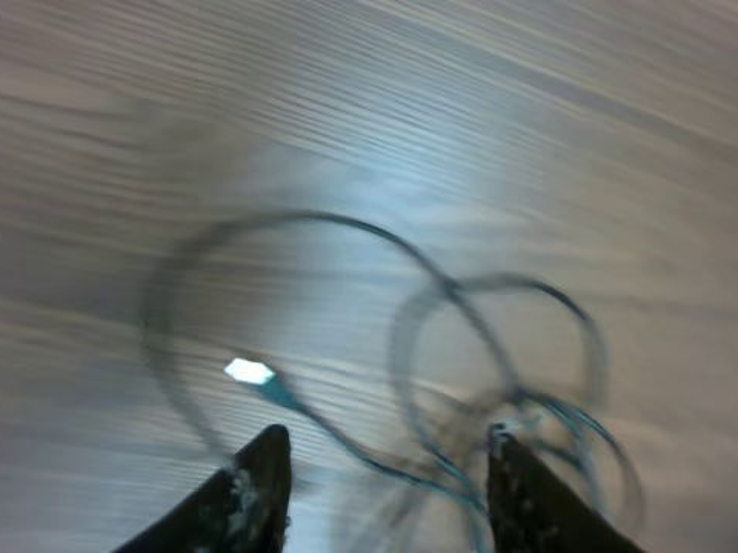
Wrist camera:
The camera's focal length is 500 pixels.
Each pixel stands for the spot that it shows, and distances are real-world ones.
est. distance pixel (491, 140) to pixel (189, 203): 18.6 centimetres
est. distance pixel (60, 389) to pixel (111, 268): 7.7 centimetres
est. distance pixel (691, 258) to pixel (442, 341): 19.6 centimetres
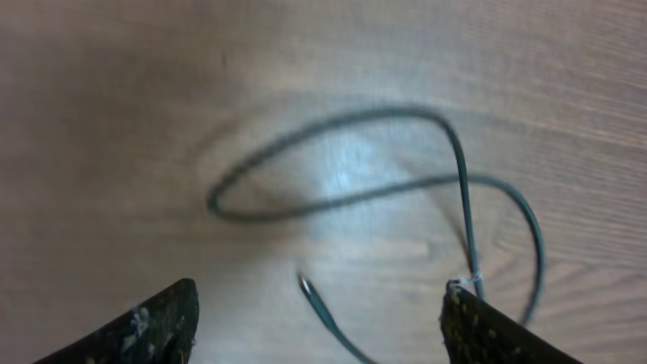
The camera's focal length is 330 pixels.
est. distance pixel (266, 305) to pixel (495, 211): 16.5 centimetres
est. distance pixel (529, 281) to pixel (105, 81): 29.9 centimetres
est. distance pixel (532, 320) to pixel (364, 282): 13.6 centimetres
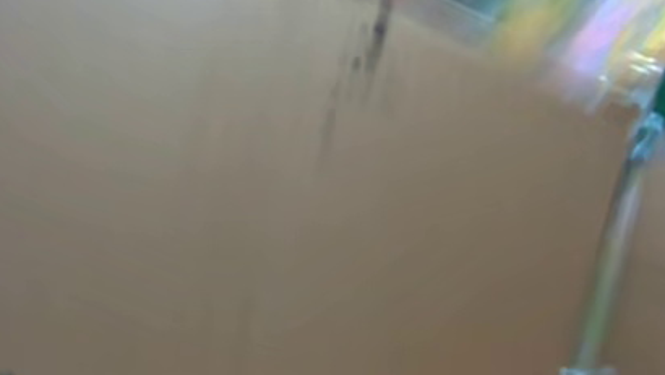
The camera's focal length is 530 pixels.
est. distance pixel (171, 241) to pixel (223, 172): 10.9 centimetres
est. distance pixel (124, 185) to pixel (336, 288): 33.1 centimetres
est. distance pixel (278, 239) to pixel (498, 361): 48.7 centimetres
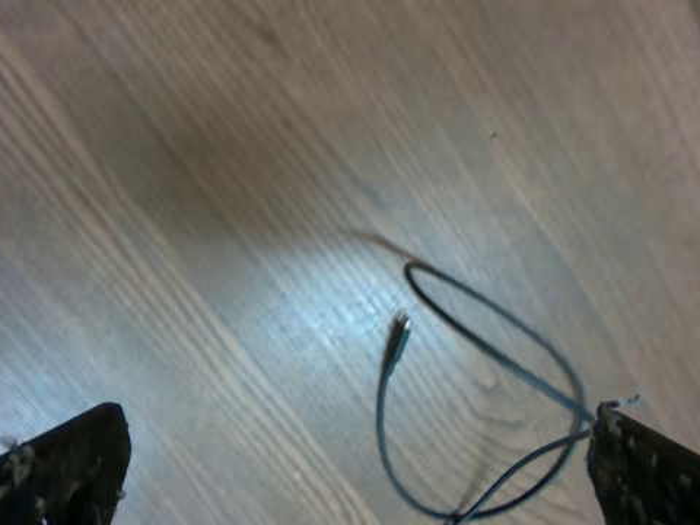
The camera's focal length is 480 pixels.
est. distance pixel (350, 255) to pixel (178, 325): 11.3 centimetres
est. distance pixel (218, 327) to pixel (481, 191): 18.9 centimetres
est. distance pixel (393, 127) to pixel (292, 493): 24.7 centimetres
